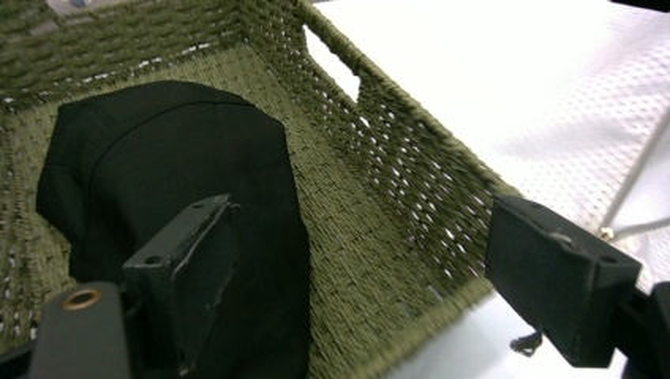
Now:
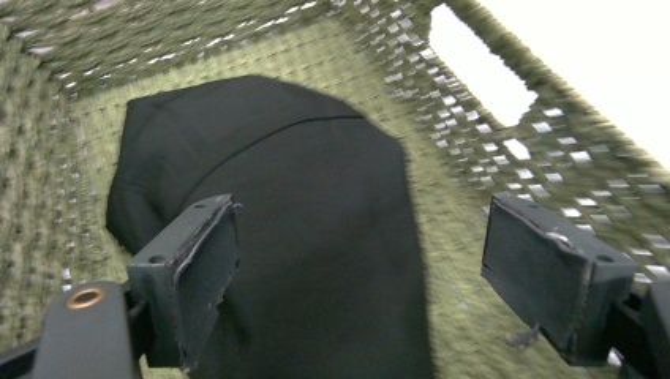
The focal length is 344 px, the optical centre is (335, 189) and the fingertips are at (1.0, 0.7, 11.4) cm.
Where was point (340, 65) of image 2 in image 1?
[251, 78]
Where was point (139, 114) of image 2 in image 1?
[67, 113]
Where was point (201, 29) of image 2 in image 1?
[131, 52]
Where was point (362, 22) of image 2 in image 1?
[266, 45]
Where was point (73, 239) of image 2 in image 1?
[3, 218]
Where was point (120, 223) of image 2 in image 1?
[48, 201]
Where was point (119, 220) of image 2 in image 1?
[47, 198]
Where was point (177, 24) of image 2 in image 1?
[109, 48]
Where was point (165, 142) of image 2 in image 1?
[86, 128]
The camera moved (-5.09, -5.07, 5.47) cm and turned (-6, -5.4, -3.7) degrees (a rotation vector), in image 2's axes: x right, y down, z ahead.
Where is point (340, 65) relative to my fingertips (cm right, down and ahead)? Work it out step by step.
In image 1: (251, 78)
Lens distortion: small
Without the rotation = (251, 78) rotated by (6, 5.4, 3.7) degrees = (291, 35)
Shift in x = 291 - 340 = -49 px
Pixels from centre = 291 - 335 = -44 px
Depth = (focal length × move right - pixels from centre × move ahead) / shift = (344 × (-5.09) - (-44) × 5.47) / (-49) = (-1750.96 - (-240.68)) / (-49) = -1510.28 / (-49) = 30.8 cm
Right of the camera = (x - centre x) × depth / focal length = (340 - 335) × 30.8 / 344 = 0.4 cm
Down from the camera = (y - centre y) × depth / focal length = (65 - 189) × 30.8 / 344 = -11.1 cm
Offset = (right, down, depth) - fingertips = (0.4, -11.1, 30.8) - (1.0, 0.7, 11.4) = (-0.6, -11.8, 19.4) cm
Between the fingers? no
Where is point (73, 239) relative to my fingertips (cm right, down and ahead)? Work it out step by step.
In image 1: (3, 218)
Lens distortion: small
Without the rotation = (3, 218) rotated by (6, 5.4, 3.7) degrees = (61, 162)
Shift in y = 162 - 239 = -77 px
Pixels from centre = 162 - 189 = -27 px
Depth = (focal length × move down - pixels from centre × move ahead) / shift = (344 × (-5.07) - (-27) × 5.47) / (-77) = (-1744.08 - (-147.69)) / (-77) = -1596.39 / (-77) = 20.7 cm
Right of the camera ≈ -16.0 cm
Down from the camera ≈ 3.0 cm
Offset = (right, down, depth) - fingertips = (-16.0, 3.0, 20.7) - (1.0, 0.7, 11.4) = (-17.0, 2.3, 9.3) cm
Between the fingers? no
